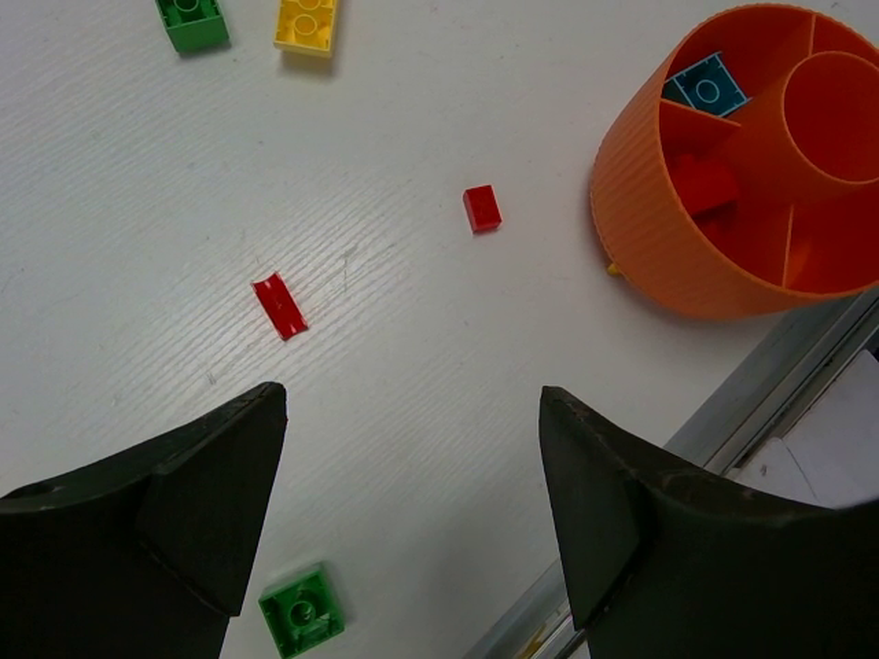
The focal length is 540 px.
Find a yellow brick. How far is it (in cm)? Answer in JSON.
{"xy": [308, 22], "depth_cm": 30.5}
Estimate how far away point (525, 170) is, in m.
0.333
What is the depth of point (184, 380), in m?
0.286
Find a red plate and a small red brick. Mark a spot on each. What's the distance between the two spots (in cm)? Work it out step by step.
Red plate: at (279, 305), depth ≈ 29.0 cm
Small red brick: at (482, 207), depth ≈ 31.6 cm
Difference across the image ≈ 12.6 cm
Depth difference = 31.6 - 29.0 = 2.6 cm
Distance = √(difference across the image² + depth difference²) = √(12.6² + 2.6²) = 12.9 cm
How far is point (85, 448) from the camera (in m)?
0.274
